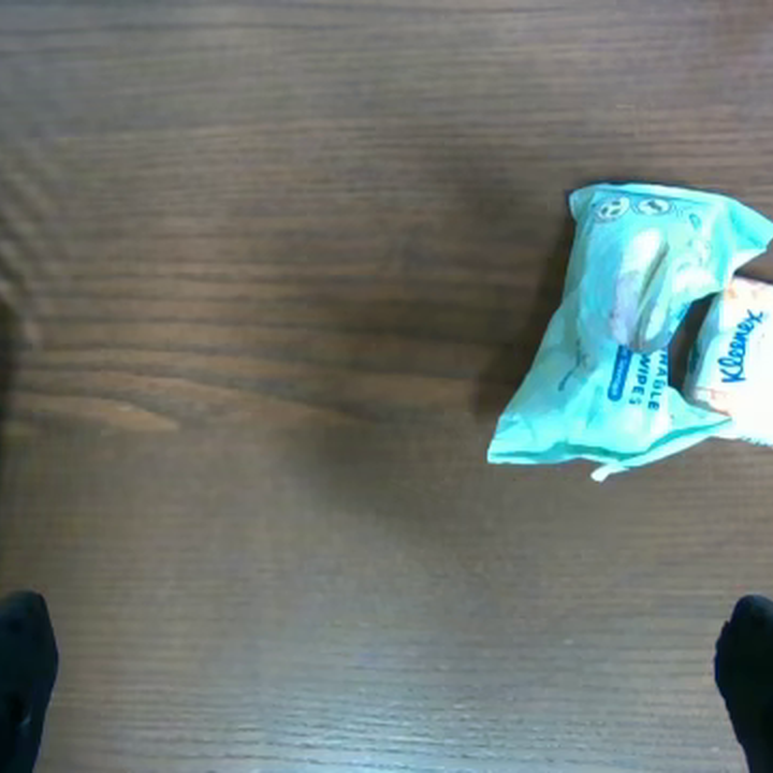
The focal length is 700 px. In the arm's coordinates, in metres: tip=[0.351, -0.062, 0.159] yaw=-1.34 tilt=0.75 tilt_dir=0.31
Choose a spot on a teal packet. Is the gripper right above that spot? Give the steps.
Teal packet: pixel (664, 243)
Spot straight below the gripper: (410, 612)
Error right in the picture ≈ 0.090 m
Error up in the picture ≈ 0.123 m
Picture right, in the arm's axes = (cos(yaw), sin(yaw)) = (cos(-1.34), sin(-1.34)) = (0.229, -0.973)
Picture up, in the arm's axes = (-sin(yaw), cos(yaw)) = (0.973, 0.229)
Move = error right · picture right + error up · picture up = 0.090 · (0.229, -0.973) + 0.123 · (0.973, 0.229) = (0.140, -0.059) m
Goal = tip + move = (0.351, -0.062) + (0.140, -0.059) = (0.491, -0.121) m
Length of the move = √(0.140² + (-0.059)²) = 0.152 m
Lined up (within 0.02 m)? 0.152 ≥ 0.02, so no
